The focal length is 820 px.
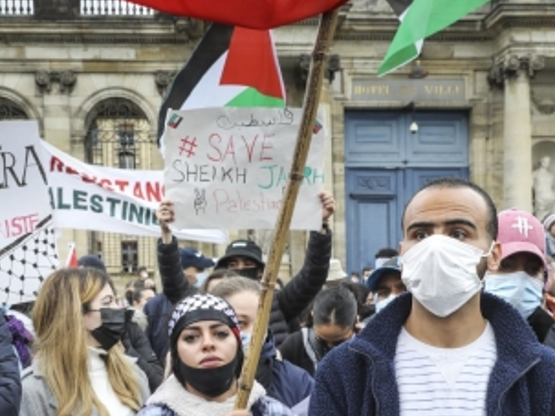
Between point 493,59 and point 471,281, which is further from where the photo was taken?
point 493,59

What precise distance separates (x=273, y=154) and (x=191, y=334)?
6.21 feet

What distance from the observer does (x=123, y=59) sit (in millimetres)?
22897

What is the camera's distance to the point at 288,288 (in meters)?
5.31

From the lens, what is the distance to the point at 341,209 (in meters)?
21.3

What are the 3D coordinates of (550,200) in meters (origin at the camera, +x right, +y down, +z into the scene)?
(7.19, -0.20, 21.11)

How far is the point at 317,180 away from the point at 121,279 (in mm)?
18810

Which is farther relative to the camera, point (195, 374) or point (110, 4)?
point (110, 4)

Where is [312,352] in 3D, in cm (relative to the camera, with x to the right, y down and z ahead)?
(22, 90, 504)

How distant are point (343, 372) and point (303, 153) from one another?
0.68 m

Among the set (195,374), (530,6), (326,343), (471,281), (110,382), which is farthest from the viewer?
(530,6)

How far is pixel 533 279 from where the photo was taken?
3943 millimetres

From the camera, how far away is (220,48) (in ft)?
18.9

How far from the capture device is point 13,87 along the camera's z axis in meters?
22.9

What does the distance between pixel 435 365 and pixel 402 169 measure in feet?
64.7

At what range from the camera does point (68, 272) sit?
4.03m

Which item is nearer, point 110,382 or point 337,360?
point 337,360

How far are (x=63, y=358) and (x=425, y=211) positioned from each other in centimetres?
196

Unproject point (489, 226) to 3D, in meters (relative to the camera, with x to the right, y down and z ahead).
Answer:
(0.65, 0.06, 2.47)

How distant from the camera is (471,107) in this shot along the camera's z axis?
21.9 meters

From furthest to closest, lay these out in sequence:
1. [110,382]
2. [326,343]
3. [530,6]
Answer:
[530,6] > [326,343] > [110,382]

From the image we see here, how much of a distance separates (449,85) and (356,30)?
294 cm

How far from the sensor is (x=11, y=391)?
3103 mm
